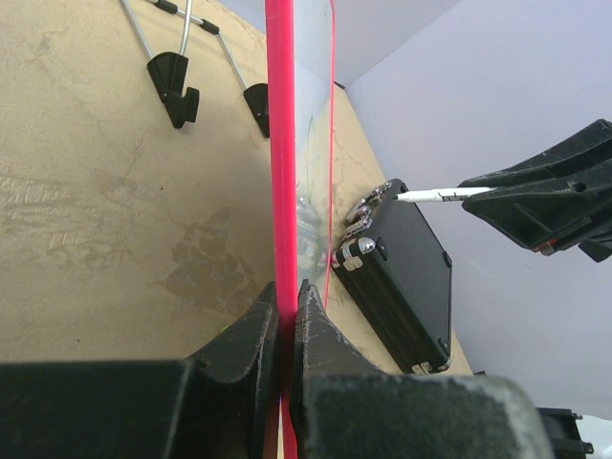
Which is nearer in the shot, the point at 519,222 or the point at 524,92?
the point at 519,222

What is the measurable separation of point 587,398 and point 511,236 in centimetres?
57.5

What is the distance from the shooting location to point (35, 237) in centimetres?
21.5

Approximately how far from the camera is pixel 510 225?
0.307 meters

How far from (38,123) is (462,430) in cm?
30.5

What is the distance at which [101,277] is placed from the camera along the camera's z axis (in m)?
0.235

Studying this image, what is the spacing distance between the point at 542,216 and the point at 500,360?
55.5cm

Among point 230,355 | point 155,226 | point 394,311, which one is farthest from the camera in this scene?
point 394,311

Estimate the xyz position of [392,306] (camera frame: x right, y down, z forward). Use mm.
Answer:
(100, 92, 462)

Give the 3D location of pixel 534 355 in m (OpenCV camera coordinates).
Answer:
(0.429, 0.237, 0.714)

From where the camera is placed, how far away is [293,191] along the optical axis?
0.337 ft

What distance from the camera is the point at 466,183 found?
293 mm

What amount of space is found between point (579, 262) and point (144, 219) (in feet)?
2.409

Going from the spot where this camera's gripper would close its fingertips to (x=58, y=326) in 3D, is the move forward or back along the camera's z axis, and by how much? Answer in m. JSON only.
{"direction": "forward", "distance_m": 0.056}

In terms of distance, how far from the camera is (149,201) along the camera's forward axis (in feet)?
0.956

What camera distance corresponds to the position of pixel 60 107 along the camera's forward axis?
266 millimetres

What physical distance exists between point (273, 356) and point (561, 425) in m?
0.491

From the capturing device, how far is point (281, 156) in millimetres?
99

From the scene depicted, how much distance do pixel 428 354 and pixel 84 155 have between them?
0.427 metres

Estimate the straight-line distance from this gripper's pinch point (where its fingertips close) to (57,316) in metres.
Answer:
0.148

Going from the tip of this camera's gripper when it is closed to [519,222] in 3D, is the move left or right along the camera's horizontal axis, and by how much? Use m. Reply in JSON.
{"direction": "right", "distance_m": 0.178}

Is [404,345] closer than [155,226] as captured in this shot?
No

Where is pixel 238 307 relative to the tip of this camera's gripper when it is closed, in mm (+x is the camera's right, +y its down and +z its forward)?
(-54, 39, 168)

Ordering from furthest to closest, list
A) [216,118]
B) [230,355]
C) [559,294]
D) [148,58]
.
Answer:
[559,294]
[216,118]
[148,58]
[230,355]

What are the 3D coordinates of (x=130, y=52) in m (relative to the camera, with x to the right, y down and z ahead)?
(-0.172, -0.171, 0.349)

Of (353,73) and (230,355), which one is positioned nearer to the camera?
(230,355)

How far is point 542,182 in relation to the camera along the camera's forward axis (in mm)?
280
